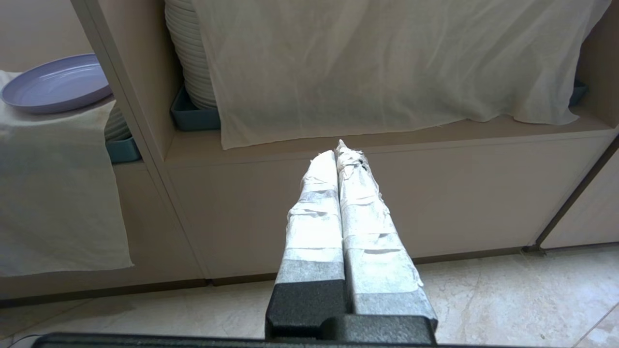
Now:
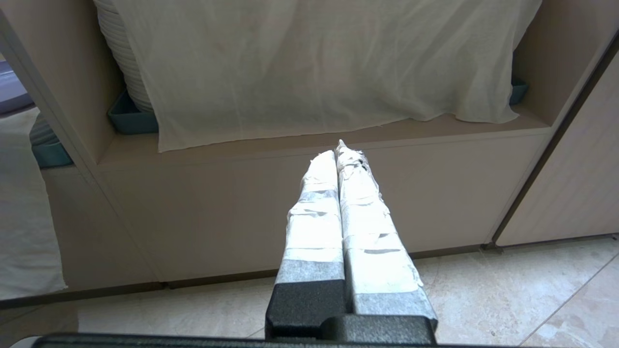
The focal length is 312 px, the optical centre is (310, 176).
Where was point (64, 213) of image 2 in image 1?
[125, 209]
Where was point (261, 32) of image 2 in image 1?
[331, 31]
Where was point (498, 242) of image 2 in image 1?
[542, 245]
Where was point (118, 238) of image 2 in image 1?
[173, 234]
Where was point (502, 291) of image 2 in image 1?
[548, 294]
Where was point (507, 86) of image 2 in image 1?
[570, 87]
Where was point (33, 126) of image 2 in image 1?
[107, 122]
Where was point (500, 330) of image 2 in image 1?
[550, 333]
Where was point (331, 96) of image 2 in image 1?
[392, 96]
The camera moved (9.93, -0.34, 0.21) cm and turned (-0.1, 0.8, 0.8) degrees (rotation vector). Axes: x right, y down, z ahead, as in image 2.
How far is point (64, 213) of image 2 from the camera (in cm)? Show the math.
Same point in image 1: (125, 209)
Lens distortion: small
Without the rotation = (125, 209) rotated by (0.1, -0.8, -0.8) degrees = (120, 211)
Disparity in x = 120 - 64 = 56 px
Pixels from centre = 120 - 310 = -190 px
Depth = (focal length × move right - pixels from centre × move ahead) / disparity = (312 × 9.93 - (-190) × 0.21) / 56 = (3098.16 - (-39.9)) / 56 = 3138.06 / 56 = 56.0 cm
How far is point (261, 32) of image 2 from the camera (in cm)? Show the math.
Same point in image 1: (331, 31)
Lens distortion: small
Without the rotation = (331, 31) rotated by (0.1, -0.8, -0.8) degrees = (325, 30)
Disparity in x = 325 - 261 = 64 px
Pixels from centre = 325 - 310 = 15 px
Depth = (focal length × move right - pixels from centre × move ahead) / disparity = (312 × 9.93 - 15 × 0.21) / 64 = (3098.16 - 3.15) / 64 = 3095.01 / 64 = 48.4 cm
